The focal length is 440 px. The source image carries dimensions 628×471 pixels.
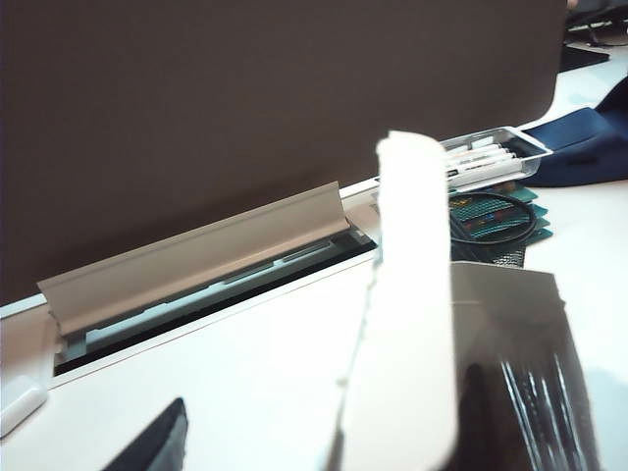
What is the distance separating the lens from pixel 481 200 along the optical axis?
0.515m

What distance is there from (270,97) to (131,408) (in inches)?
14.28

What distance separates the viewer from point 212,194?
1.839 feet

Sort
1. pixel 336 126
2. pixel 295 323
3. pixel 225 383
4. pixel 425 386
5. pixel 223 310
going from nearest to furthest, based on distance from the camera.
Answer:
pixel 425 386
pixel 225 383
pixel 295 323
pixel 223 310
pixel 336 126

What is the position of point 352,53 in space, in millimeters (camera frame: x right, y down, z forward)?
(37, -226, 551)

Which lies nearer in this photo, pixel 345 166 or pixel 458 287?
pixel 458 287

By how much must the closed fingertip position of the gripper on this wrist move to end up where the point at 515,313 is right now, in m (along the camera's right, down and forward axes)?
(0.097, -0.003, 0.109)

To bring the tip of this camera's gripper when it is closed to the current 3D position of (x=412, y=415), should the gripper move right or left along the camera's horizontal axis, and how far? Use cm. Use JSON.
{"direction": "right", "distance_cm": 2.6}

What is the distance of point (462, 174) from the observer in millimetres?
522

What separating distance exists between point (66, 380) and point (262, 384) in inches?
7.91

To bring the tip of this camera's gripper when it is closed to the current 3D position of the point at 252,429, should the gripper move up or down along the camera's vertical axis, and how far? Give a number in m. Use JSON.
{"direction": "down", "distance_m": 0.118}

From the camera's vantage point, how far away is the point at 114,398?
1.343ft

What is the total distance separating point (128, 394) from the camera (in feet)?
1.346

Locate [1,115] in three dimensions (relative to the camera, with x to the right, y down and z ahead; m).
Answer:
(-0.310, -0.117, 0.430)

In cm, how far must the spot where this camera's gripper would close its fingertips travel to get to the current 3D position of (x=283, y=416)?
29.4

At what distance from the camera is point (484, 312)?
0.685 feet

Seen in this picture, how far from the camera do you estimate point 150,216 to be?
0.540 m

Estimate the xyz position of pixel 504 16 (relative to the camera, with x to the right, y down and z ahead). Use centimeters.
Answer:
(25.2, -30.5, 61.9)

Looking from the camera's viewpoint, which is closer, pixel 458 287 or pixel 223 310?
pixel 458 287

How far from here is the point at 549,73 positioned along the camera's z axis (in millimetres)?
701

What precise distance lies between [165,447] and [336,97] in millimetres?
536

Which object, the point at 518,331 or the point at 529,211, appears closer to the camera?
the point at 518,331

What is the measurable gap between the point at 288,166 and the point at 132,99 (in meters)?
0.200

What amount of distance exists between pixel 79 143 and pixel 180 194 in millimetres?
118

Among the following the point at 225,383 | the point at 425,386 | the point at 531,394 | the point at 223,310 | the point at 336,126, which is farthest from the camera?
the point at 336,126

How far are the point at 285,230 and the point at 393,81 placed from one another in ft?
0.803

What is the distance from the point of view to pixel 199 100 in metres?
0.501
